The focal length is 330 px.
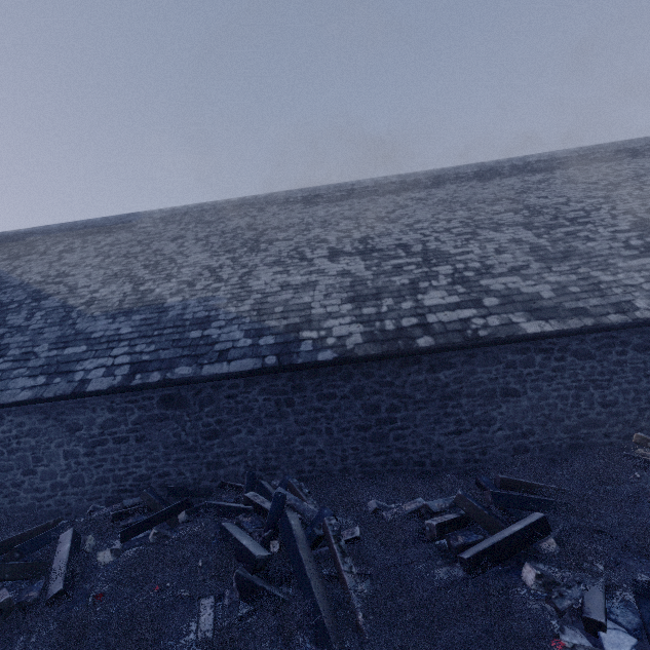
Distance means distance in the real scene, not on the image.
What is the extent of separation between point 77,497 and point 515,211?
13881mm

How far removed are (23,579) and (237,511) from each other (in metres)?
3.18

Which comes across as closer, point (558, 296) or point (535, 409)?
point (535, 409)

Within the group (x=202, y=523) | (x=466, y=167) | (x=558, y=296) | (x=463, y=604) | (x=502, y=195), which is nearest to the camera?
(x=463, y=604)

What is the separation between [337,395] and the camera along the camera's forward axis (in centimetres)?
686

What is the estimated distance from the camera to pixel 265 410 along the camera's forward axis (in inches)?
273

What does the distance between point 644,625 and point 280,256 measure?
942 cm

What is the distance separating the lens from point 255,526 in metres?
5.52

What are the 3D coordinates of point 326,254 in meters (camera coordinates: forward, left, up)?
(9.60, -0.03, 2.07)

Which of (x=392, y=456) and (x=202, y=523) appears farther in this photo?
(x=392, y=456)

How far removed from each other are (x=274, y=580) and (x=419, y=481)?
3065mm

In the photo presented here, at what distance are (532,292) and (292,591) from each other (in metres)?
7.27

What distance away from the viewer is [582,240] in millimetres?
8616

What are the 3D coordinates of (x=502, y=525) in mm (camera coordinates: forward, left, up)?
(4711, -2552, -2874)

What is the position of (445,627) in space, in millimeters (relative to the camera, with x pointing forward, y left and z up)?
(3385, -1240, -3124)

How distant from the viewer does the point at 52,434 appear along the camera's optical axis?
7109mm

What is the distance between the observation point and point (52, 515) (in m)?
7.13

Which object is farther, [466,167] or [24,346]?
[466,167]

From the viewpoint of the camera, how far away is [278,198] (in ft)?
43.0

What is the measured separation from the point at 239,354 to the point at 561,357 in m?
6.65

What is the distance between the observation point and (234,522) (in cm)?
574

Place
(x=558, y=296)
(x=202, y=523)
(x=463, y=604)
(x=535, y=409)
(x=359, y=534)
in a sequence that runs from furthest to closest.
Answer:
(x=558, y=296), (x=535, y=409), (x=202, y=523), (x=359, y=534), (x=463, y=604)

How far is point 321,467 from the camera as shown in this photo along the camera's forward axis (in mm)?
6895
